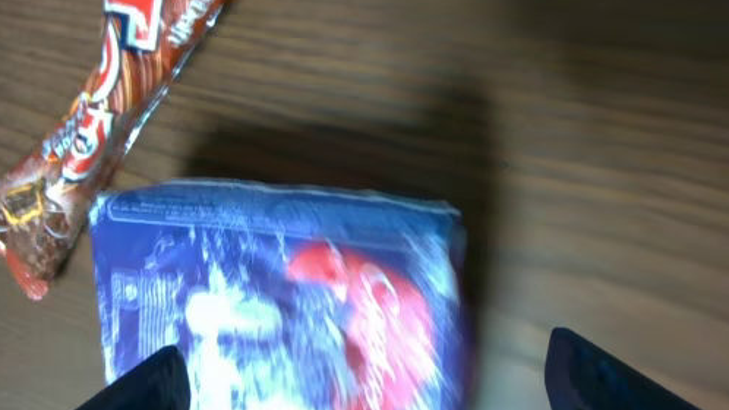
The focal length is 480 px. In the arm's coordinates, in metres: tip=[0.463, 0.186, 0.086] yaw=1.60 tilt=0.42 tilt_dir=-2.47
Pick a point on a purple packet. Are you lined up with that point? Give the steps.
Purple packet: at (289, 280)
Where the gripper would land: (385, 329)
Gap right in the image ≈ -0.027 m
Gap up in the image ≈ 0.011 m
Image right, in the arm's axes = (cos(yaw), sin(yaw)) = (cos(1.60), sin(1.60)) = (-0.029, 1.000)
Image up, in the arm's axes = (-sin(yaw), cos(yaw)) = (-1.000, -0.029)
Move = gap right · image right + gap up · image up = -0.027 · (-0.029, 1.000) + 0.011 · (-1.000, -0.029) = (-0.010, -0.027) m
Target = tip + move = (0.463, 0.186) + (-0.010, -0.027) = (0.453, 0.159) m
Distance to move = √((-0.010)² + (-0.027)²) = 0.029 m
Lined up (within 0.02 m)? 0.029 ≥ 0.02, so no
